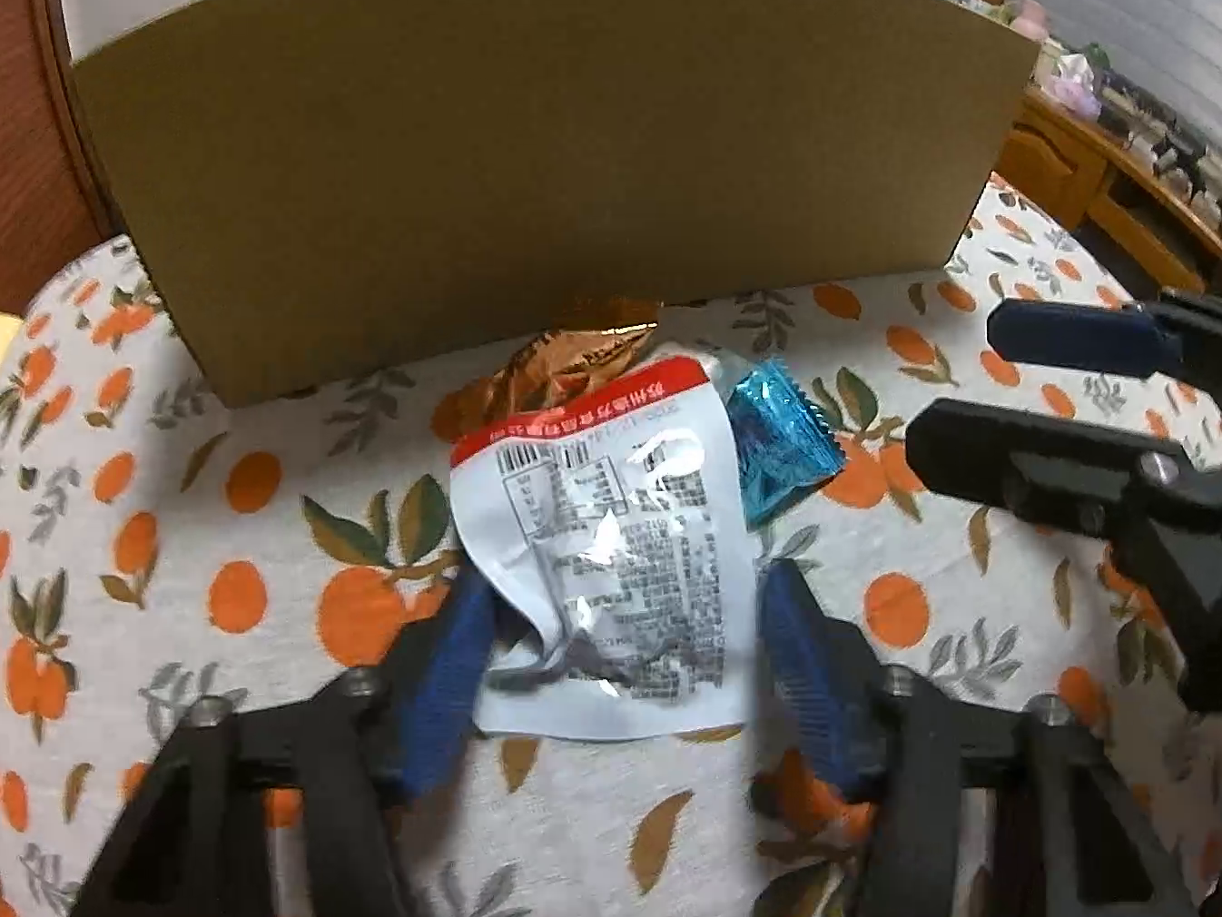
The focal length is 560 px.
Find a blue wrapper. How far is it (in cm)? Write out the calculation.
Location: (787, 453)
Opposite edges: (733, 390), (802, 495)
Apparent span = sqrt((802 - 733)^2 + (495 - 390)^2) = 126 px
Actual span ≈ 3.4 cm
Distance = focal length * actual span / apparent span = 560 * 3.4 / 126 = 15.1 cm
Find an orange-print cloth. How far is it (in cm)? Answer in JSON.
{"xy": [546, 872], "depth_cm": 8.5}
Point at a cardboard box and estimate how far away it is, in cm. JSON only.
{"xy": [399, 150], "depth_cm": 10.9}
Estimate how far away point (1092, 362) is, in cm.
11.6
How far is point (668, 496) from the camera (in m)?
0.109
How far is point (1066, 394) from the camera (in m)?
0.189
